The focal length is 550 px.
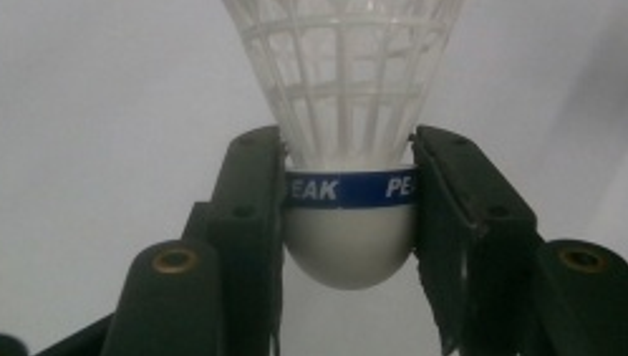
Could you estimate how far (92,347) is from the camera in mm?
68

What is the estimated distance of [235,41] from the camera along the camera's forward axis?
27.0cm

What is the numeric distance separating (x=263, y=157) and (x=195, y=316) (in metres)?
0.033

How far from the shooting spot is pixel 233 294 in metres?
0.076

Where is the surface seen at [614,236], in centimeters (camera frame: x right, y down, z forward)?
(16.6, 3.2, 31.1)

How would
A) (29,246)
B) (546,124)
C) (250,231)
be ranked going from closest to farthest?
(250,231)
(29,246)
(546,124)

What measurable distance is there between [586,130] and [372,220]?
0.939 feet

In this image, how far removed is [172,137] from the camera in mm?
249

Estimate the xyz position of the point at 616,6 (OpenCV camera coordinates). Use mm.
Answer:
(201, -114, 361)

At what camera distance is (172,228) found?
0.239 metres

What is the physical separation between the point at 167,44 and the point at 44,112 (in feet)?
0.213

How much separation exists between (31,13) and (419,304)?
226 millimetres

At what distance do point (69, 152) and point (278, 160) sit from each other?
0.579 ft

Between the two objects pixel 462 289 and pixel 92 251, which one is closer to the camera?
pixel 462 289

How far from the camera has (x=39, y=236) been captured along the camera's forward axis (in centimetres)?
22.2

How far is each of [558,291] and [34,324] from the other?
20.6 centimetres

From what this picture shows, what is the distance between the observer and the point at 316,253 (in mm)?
88

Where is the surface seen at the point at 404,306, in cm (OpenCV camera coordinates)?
(4.2, 6.0, 26.3)

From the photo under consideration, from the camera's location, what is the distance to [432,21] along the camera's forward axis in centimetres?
7.7

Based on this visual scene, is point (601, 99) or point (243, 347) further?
point (601, 99)

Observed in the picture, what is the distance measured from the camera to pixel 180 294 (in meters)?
0.065

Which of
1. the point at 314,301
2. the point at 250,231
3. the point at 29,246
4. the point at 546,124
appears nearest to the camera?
the point at 250,231

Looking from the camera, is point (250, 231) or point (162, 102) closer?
point (250, 231)
